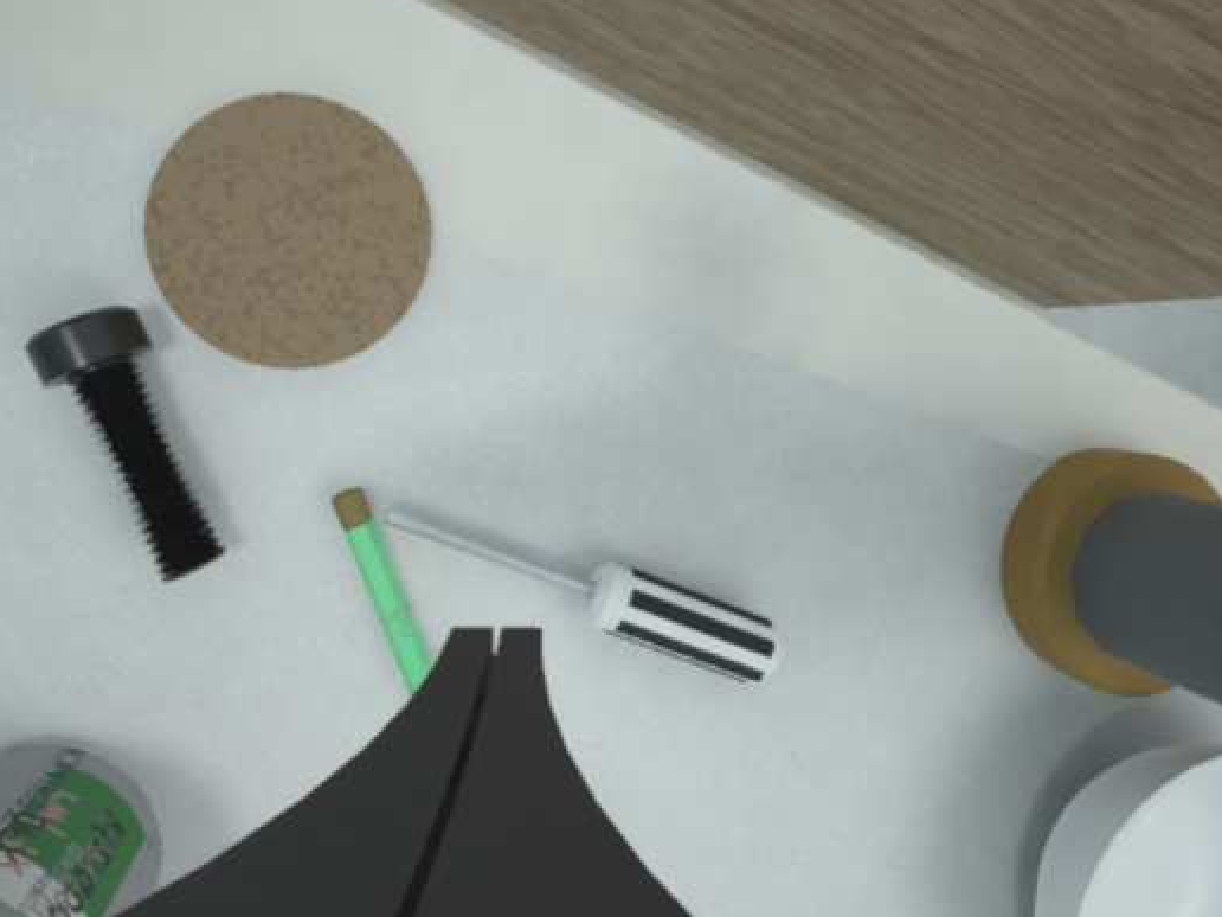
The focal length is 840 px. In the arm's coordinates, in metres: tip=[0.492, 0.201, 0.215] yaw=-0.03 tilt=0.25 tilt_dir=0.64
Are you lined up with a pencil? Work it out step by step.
Pencil: pixel (382, 586)
Going straight down, the gripper lands at: (444, 470)
Error right in the image ≈ -0.020 m
Error up in the image ≈ -0.035 m
Image right, in the arm's axes = (cos(yaw), sin(yaw)) = (cos(-0.03), sin(-0.03)) = (1.000, -0.030)
Image up, in the arm's axes = (-sin(yaw), cos(yaw)) = (0.030, 1.000)
Move = error right × image right + error up × image up = -0.020 × (1.000, -0.030) + (-0.035) × (0.030, 1.000) = (-0.021, -0.034) m
Goal = tip + move = (0.492, 0.201) + (-0.021, -0.034) = (0.471, 0.167) m
Distance to move = √((-0.021)² + (-0.034)²) = 0.040 m
Lined up (within 0.02 m)? 0.040 ≥ 0.02, so no
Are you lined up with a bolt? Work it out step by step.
Bolt: pixel (121, 415)
Going straight down, the gripper lands at: (444, 470)
Error right in the image ≈ -0.092 m
Error up in the image ≈ 0.022 m
Image right, in the arm's axes = (cos(yaw), sin(yaw)) = (cos(-0.03), sin(-0.03)) = (1.000, -0.030)
Image up, in the arm's axes = (-sin(yaw), cos(yaw)) = (0.030, 1.000)
Move = error right × image right + error up × image up = -0.092 × (1.000, -0.030) + 0.022 × (0.030, 1.000) = (-0.091, 0.025) m
Goal = tip + move = (0.492, 0.201) + (-0.091, 0.025) = (0.401, 0.226) m
Distance to move = √((-0.091)² + 0.025²) = 0.094 m
Lined up (within 0.02 m)? 0.094 ≥ 0.02, so no
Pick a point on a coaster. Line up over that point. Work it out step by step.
Coaster: pixel (287, 231)
Going straight down, the gripper lands at: (444, 470)
Error right in the image ≈ -0.049 m
Error up in the image ≈ 0.079 m
Image right, in the arm's axes = (cos(yaw), sin(yaw)) = (cos(-0.03), sin(-0.03)) = (1.000, -0.030)
Image up, in the arm's axes = (-sin(yaw), cos(yaw)) = (0.030, 1.000)
Move = error right × image right + error up × image up = -0.049 × (1.000, -0.030) + 0.079 × (0.030, 1.000) = (-0.047, 0.080) m
Goal = tip + move = (0.492, 0.201) + (-0.047, 0.080) = (0.445, 0.281) m
Distance to move = √((-0.047)² + 0.080²) = 0.093 m
Already lined up (within 0.02 m)? 0.093 ≥ 0.02, so no
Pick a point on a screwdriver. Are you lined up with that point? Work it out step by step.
Screwdriver: pixel (638, 607)
Going straight down, the gripper lands at: (444, 470)
Error right in the image ≈ 0.061 m
Error up in the image ≈ -0.042 m
Image right, in the arm's axes = (cos(yaw), sin(yaw)) = (cos(-0.03), sin(-0.03)) = (1.000, -0.030)
Image up, in the arm's axes = (-sin(yaw), cos(yaw)) = (0.030, 1.000)
Move = error right × image right + error up × image up = 0.061 × (1.000, -0.030) + (-0.042) × (0.030, 1.000) = (0.060, -0.044) m
Goal = tip + move = (0.492, 0.201) + (0.060, -0.044) = (0.552, 0.157) m
Distance to move = √(0.060² + (-0.044)²) = 0.074 m
Lined up (within 0.02 m)? 0.074 ≥ 0.02, so no
